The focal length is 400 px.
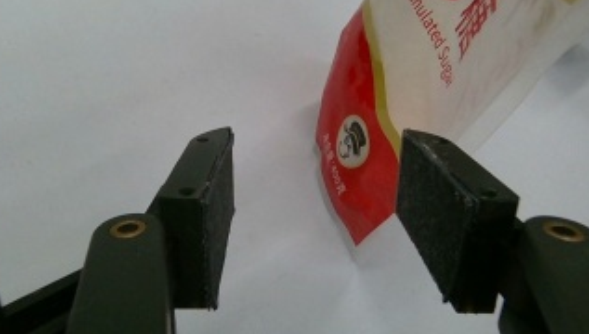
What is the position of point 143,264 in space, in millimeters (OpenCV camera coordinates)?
(-24, 15, 63)

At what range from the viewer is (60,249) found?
0.512 feet

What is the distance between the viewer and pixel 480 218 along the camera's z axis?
0.075 metres

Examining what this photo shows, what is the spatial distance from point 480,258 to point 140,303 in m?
0.061

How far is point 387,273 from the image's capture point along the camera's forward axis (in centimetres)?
19.1

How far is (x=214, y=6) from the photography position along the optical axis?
9.92 inches

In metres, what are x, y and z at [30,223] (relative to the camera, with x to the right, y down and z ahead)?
(-0.106, 0.023, 0.158)

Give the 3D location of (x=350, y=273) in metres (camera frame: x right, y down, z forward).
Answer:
(0.025, 0.048, 0.185)

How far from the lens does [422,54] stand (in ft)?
0.484

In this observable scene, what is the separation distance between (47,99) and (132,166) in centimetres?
5.5

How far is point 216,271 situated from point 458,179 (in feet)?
0.175

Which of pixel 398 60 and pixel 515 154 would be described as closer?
pixel 398 60

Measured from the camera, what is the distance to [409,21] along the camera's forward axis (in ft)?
0.498

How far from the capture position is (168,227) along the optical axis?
0.076 metres

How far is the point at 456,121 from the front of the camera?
0.429 ft

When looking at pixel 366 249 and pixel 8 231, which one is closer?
pixel 8 231

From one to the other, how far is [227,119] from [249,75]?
0.036 m

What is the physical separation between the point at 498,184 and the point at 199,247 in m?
0.059

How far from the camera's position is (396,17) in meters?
0.157

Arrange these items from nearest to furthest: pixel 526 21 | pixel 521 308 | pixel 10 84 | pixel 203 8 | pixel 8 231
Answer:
pixel 521 308, pixel 526 21, pixel 8 231, pixel 10 84, pixel 203 8

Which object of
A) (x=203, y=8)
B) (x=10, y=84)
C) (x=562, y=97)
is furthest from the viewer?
(x=562, y=97)

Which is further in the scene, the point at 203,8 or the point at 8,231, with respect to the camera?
the point at 203,8
